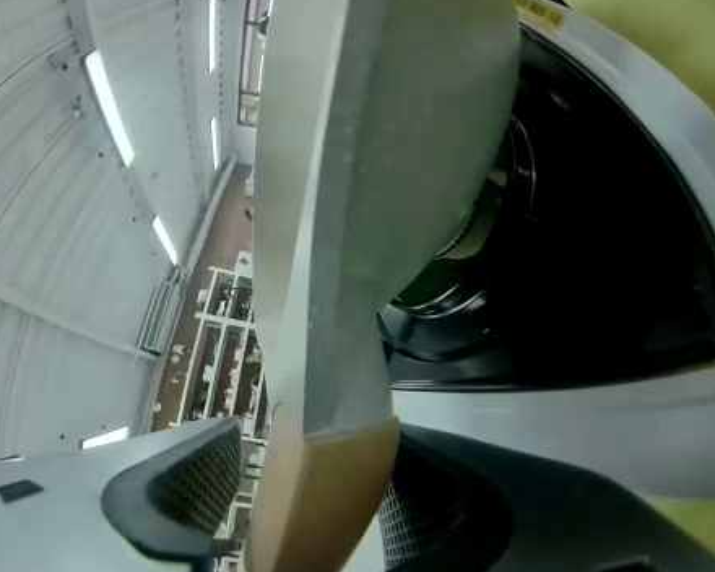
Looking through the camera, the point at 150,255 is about 275cm away.
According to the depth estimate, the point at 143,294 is 277cm from the camera.
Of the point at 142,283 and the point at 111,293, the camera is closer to the point at 111,293.
